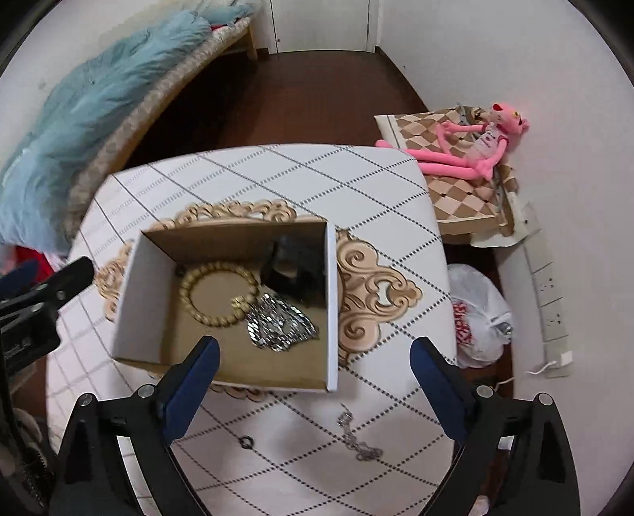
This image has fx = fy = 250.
How far is the point at (442, 117) located from the checkered cushion @ (456, 194)? I need it in centimeters.

It comes to 31.4 cm.

Camera-to-checkered cushion @ (456, 194) range? I need it in centimeters.

The checkered cushion @ (456, 194) sits about 56.5 cm away.

Depth to the patterned table @ (276, 170), please. I need it in centimeters.

It's 30.4 cm away.

